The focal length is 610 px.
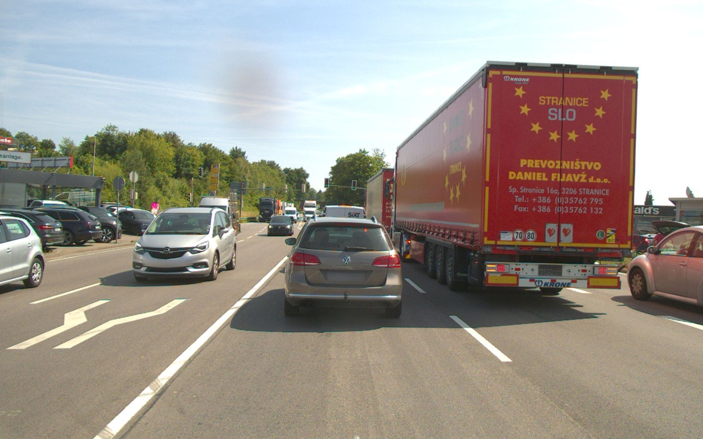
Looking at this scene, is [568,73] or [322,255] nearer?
[322,255]

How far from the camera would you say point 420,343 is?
740 centimetres

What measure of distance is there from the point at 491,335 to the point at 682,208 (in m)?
34.4

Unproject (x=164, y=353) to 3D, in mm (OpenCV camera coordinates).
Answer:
(-2036, 1395, 6726)

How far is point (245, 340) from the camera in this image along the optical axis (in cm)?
738

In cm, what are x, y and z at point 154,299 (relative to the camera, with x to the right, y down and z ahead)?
(-353, 136, 1103)

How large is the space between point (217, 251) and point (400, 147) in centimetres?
1023

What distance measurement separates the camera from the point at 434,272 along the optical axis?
15615mm

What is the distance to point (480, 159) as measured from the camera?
34.1 feet

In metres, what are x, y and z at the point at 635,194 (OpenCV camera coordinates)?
(4.76, -0.40, 10.16)

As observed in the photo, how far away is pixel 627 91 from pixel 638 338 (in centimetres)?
428

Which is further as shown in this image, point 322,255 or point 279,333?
point 322,255

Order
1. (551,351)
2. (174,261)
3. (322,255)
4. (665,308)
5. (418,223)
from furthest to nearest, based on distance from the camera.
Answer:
(418,223)
(174,261)
(665,308)
(322,255)
(551,351)

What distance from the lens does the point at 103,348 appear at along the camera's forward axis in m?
7.01

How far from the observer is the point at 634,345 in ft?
24.4

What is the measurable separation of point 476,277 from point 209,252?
6.51 meters

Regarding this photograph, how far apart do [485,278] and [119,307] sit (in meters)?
6.07

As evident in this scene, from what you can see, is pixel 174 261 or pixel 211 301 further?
pixel 174 261

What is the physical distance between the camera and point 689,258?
10.7 meters

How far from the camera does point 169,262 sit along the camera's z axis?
545 inches

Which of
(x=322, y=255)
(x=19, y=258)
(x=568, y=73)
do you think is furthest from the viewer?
(x=19, y=258)

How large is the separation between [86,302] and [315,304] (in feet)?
14.7

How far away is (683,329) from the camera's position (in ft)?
29.0
